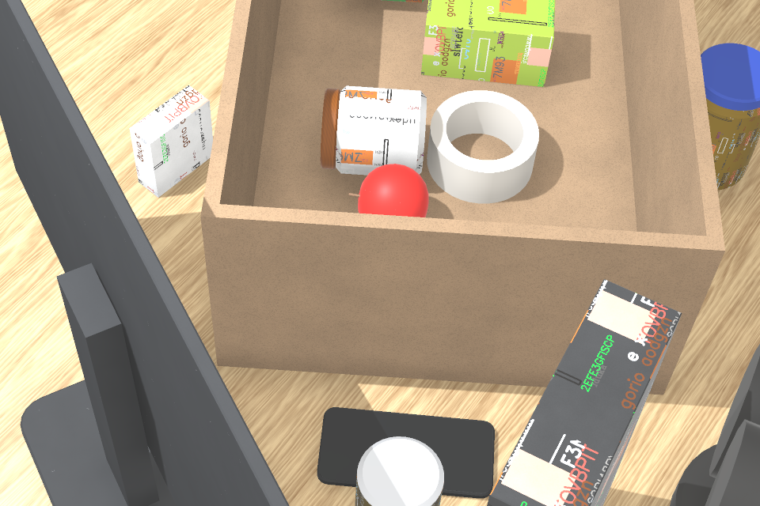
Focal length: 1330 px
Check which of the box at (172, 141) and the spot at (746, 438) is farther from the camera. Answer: The box at (172, 141).
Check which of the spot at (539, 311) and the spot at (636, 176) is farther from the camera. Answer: The spot at (636, 176).
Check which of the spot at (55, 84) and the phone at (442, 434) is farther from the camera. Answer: The phone at (442, 434).
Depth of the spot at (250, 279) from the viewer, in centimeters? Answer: 107.4 cm.
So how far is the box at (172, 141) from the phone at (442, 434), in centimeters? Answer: 37.9 cm.
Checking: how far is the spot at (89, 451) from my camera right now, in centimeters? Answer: 112.1 cm.
